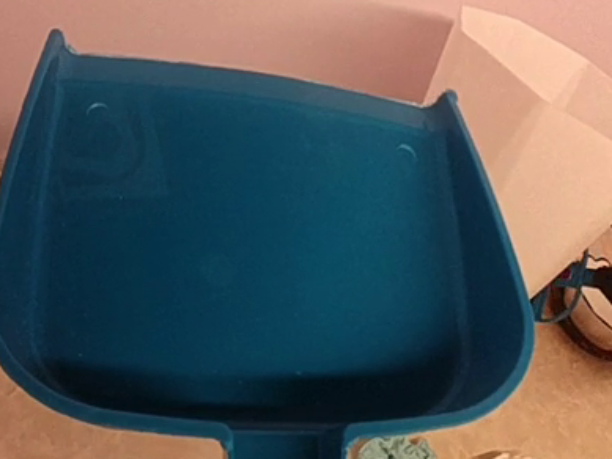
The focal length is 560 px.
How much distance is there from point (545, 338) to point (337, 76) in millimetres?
391

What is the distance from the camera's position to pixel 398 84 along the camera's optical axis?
62.5cm

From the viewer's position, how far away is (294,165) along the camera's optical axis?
5.63 inches

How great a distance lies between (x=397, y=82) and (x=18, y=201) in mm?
565

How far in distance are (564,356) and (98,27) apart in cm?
62.6

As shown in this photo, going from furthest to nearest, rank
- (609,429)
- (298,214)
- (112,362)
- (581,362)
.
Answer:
1. (581,362)
2. (609,429)
3. (298,214)
4. (112,362)

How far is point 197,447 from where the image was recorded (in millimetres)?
393

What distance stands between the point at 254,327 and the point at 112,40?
465 mm

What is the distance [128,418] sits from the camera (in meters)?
0.081

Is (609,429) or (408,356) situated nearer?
(408,356)

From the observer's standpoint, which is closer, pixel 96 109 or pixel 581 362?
pixel 96 109

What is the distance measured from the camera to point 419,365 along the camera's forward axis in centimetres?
12.5

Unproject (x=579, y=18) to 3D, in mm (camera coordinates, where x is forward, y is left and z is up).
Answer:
(615, -349, 269)

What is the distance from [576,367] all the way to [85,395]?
636 mm

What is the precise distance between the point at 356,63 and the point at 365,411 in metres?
0.526

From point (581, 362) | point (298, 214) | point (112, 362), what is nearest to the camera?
point (112, 362)

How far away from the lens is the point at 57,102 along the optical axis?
0.133 m

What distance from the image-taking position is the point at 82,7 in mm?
463

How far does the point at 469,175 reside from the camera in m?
0.151

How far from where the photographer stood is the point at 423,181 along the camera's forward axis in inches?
6.05

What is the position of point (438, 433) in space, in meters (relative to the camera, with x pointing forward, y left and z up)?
(0.475, -0.122, -0.184)

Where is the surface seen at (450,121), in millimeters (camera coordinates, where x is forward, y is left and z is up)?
(166, -45, 33)

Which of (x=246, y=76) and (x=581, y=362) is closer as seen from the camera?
(x=246, y=76)
